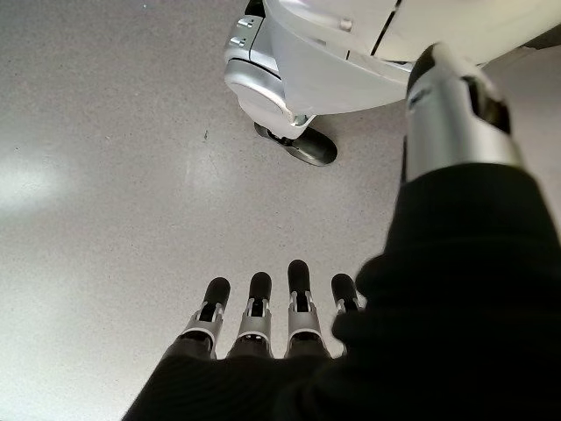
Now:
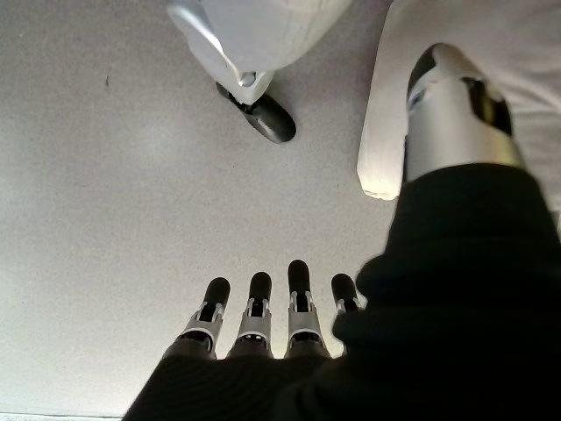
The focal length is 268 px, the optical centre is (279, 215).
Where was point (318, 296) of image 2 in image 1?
hidden
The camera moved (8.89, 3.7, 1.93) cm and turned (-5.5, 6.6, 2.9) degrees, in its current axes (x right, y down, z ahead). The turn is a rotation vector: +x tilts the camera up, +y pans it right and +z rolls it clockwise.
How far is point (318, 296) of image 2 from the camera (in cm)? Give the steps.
Match in image 1: hidden, so can't triangulate
Depth ≈ 64.0 cm
